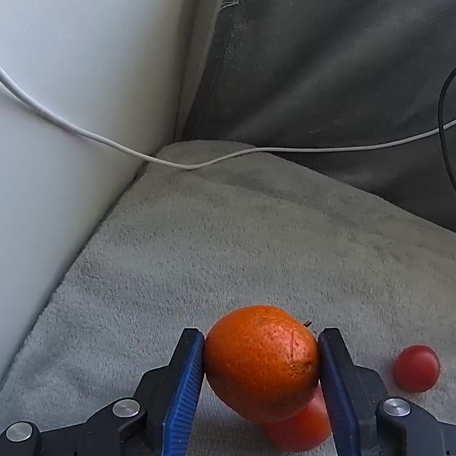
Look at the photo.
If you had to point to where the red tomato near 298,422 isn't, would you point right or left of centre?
left
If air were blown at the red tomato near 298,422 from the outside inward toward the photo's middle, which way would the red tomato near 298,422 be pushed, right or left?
left
